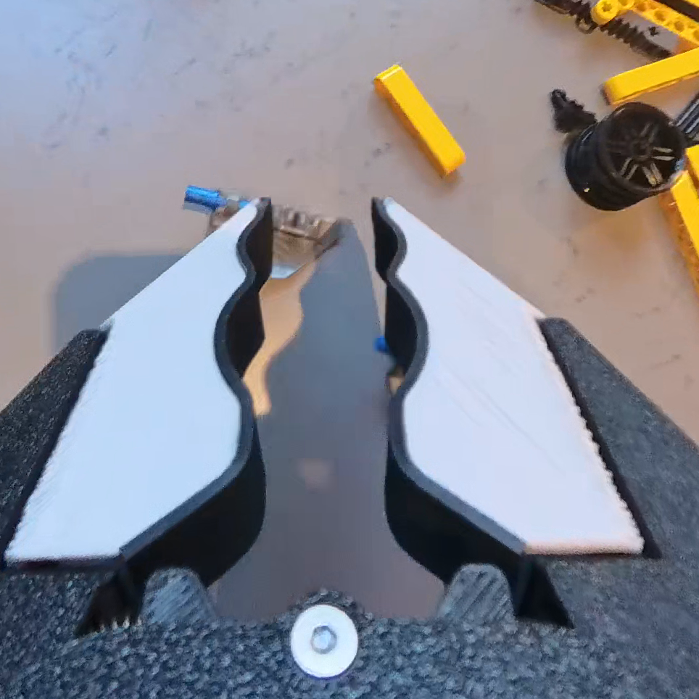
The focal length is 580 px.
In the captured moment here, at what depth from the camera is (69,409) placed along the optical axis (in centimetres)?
8.0

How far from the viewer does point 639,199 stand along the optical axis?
19.1 cm

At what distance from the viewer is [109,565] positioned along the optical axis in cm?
6.5

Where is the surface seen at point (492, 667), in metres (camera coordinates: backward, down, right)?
(-0.055, 0.026, 0.012)

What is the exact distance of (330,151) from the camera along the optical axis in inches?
7.08

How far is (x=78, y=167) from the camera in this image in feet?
0.539

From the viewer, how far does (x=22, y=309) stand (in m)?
0.161

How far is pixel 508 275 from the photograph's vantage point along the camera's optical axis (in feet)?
0.625

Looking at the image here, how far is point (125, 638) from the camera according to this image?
0.055 meters

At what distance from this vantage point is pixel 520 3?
7.69 inches
